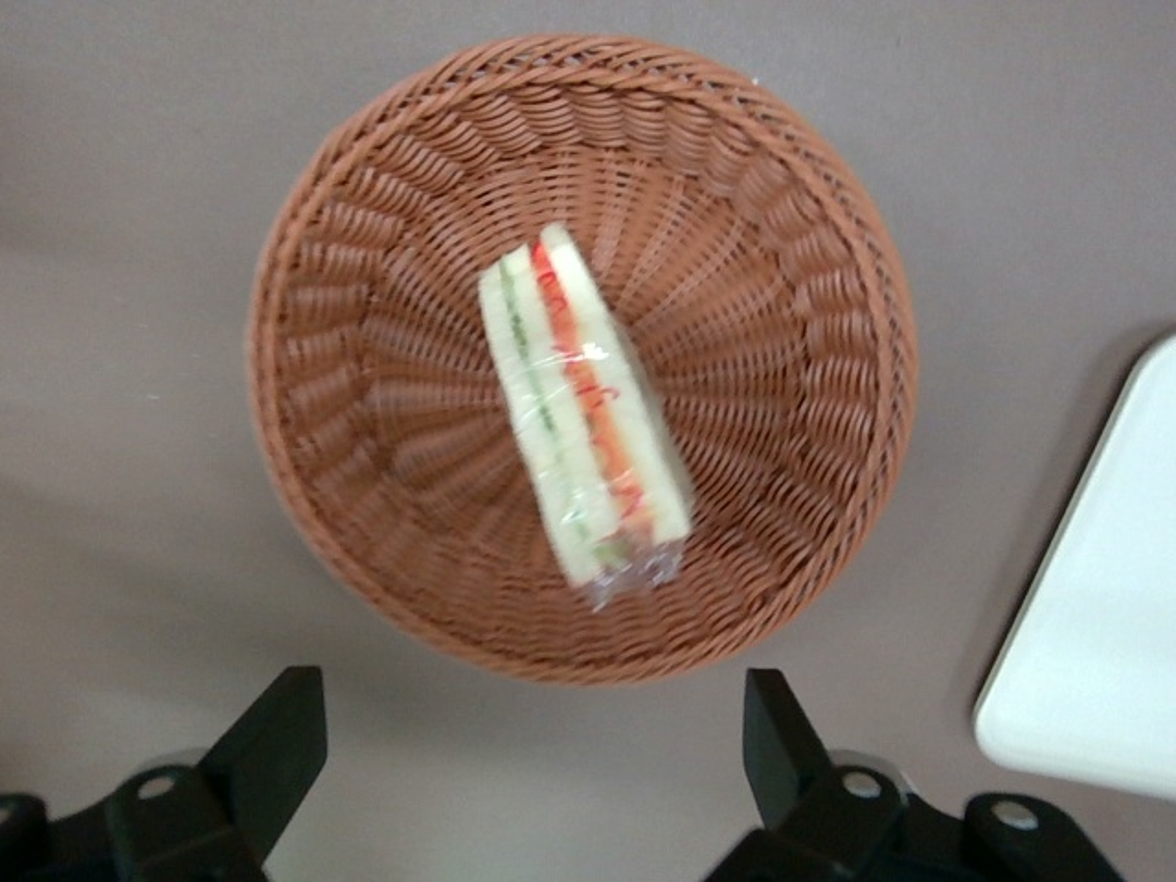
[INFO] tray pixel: (1103, 627)
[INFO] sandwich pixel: (585, 429)
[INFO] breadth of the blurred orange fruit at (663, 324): not found
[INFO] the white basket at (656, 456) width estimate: not in frame
